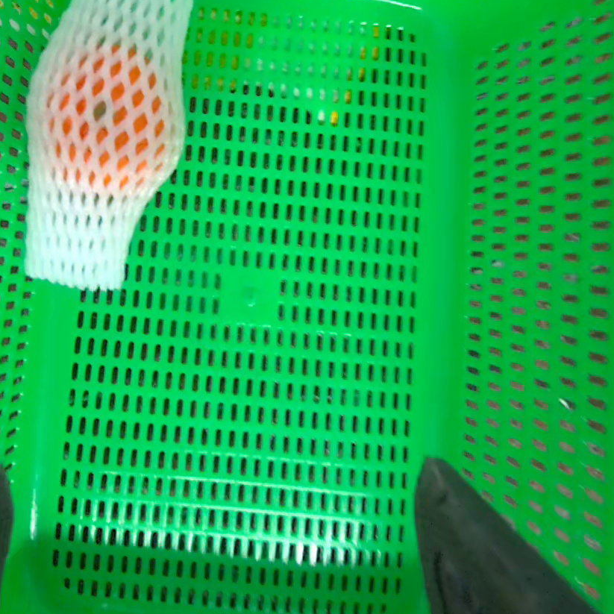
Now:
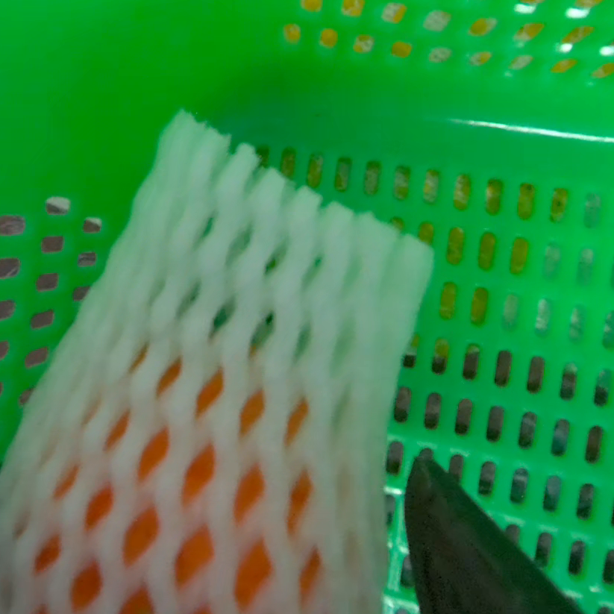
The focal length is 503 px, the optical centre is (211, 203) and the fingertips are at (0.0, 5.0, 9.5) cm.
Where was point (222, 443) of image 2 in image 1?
[124, 37]
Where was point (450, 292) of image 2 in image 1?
[223, 56]
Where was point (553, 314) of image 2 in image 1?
[264, 64]
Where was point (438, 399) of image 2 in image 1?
[220, 101]
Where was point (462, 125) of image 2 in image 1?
out of view
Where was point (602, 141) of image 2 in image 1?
out of view
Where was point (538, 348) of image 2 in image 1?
[258, 78]
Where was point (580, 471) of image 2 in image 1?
[277, 125]
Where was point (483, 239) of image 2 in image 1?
[235, 34]
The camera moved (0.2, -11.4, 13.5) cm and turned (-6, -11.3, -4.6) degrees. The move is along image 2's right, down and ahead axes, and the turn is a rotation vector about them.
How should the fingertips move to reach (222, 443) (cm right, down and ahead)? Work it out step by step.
In image 1: (124, 37)
Lens distortion: small, but non-square pixels can throw off triangulation
Estimated depth ≈ 6.8 cm
Right of the camera ≈ 0.2 cm
Down from the camera ≈ 3.0 cm
Offset = (right, down, depth) - fingertips = (0.2, 3.0, 6.8) - (0.0, 5.0, 9.5) = (0.2, -2.0, -2.7) cm
Between the fingers? no
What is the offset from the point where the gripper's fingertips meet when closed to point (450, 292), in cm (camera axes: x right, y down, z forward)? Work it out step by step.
In image 1: (223, 56)
Lens distortion: small, but non-square pixels can throw off triangulation
Estimated depth ≈ 11.7 cm
Right of the camera ≈ 5.6 cm
Down from the camera ≈ 1.9 cm
Offset = (right, down, depth) - fingertips = (5.6, 1.9, 11.7) - (0.0, 5.0, 9.5) = (5.6, -3.1, 2.2) cm
Between the fingers? no
